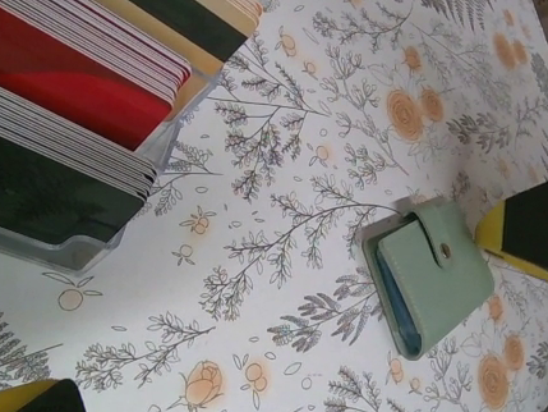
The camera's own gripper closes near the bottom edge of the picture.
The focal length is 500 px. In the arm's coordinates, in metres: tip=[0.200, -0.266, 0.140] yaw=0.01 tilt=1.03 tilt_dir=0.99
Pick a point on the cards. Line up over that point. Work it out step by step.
Cards: at (44, 64)
Spot straight below the gripper: (94, 400)
Gap right in the image ~ -0.047 m
Gap up in the image ~ 0.084 m
Image right, in the arm's axes = (cos(yaw), sin(yaw)) = (cos(0.01), sin(0.01)) = (1.000, 0.010)
Image up, in the arm's axes = (-sin(yaw), cos(yaw)) = (-0.010, 1.000)
Move = gap right * image right + gap up * image up = -0.047 * (1.000, 0.010) + 0.084 * (-0.010, 1.000) = (-0.048, 0.084) m
Target = tip + move = (0.200, -0.266) + (-0.048, 0.084) = (0.152, -0.182) m
Distance to move = sqrt((-0.048)**2 + 0.084**2) = 0.097 m
Lined up before moving (within 0.02 m)? 0.097 >= 0.02, so no
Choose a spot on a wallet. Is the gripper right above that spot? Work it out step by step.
Wallet: at (438, 275)
Spot straight below the gripper: (94, 400)
Gap right in the image ~ 0.194 m
Gap up in the image ~ 0.070 m
Image right, in the arm's axes = (cos(yaw), sin(yaw)) = (cos(0.01), sin(0.01)) = (1.000, 0.010)
Image up, in the arm's axes = (-sin(yaw), cos(yaw)) = (-0.010, 1.000)
Move = gap right * image right + gap up * image up = 0.194 * (1.000, 0.010) + 0.070 * (-0.010, 1.000) = (0.193, 0.072) m
Target = tip + move = (0.200, -0.266) + (0.193, 0.072) = (0.393, -0.194) m
Distance to move = sqrt(0.193**2 + 0.072**2) = 0.206 m
Lined up (within 0.02 m)? 0.206 >= 0.02, so no
